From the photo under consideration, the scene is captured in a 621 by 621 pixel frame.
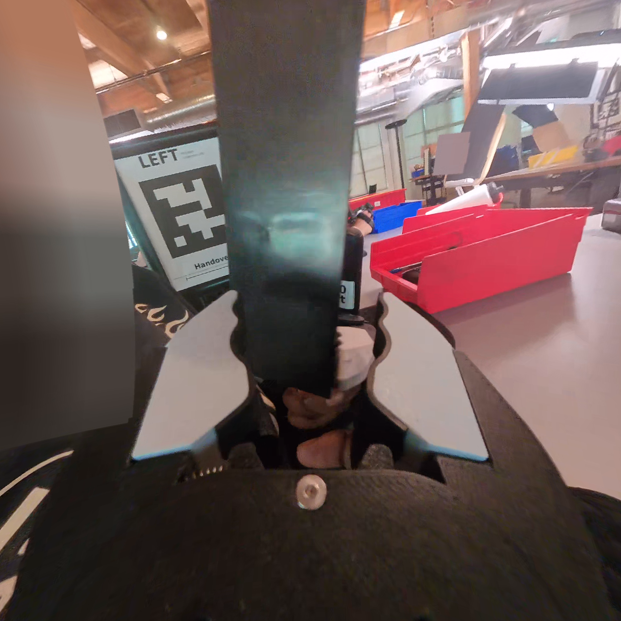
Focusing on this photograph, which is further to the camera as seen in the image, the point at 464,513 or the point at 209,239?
the point at 209,239

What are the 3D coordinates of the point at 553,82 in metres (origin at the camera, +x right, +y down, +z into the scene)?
(0.572, -0.536, 0.621)

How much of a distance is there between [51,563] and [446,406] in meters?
0.086

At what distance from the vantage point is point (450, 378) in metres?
0.079

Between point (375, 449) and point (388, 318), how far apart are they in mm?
55

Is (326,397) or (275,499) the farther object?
(326,397)

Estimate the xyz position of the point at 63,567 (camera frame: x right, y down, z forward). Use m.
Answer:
(-0.041, 0.042, 0.044)

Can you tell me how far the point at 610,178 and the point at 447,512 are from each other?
3003mm

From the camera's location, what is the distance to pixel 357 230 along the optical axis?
245 millimetres

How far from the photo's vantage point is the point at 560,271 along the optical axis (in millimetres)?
444

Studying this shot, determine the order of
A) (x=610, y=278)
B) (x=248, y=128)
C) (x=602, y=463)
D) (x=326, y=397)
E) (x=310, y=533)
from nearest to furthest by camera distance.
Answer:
(x=310, y=533), (x=248, y=128), (x=326, y=397), (x=602, y=463), (x=610, y=278)

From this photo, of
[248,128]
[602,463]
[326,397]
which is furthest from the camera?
[602,463]

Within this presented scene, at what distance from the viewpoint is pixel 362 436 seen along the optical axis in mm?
205

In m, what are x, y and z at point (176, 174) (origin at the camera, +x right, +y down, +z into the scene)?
(-0.263, -0.266, 0.518)

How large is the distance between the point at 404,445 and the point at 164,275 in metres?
0.601

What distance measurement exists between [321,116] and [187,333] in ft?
0.328

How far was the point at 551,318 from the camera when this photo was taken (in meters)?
0.352

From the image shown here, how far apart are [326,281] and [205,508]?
0.103m

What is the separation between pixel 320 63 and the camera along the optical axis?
0.100 meters

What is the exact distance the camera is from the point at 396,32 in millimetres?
3699

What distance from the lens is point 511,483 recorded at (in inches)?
2.17

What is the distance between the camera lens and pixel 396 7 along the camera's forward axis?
11.812 feet

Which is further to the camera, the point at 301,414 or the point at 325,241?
the point at 301,414
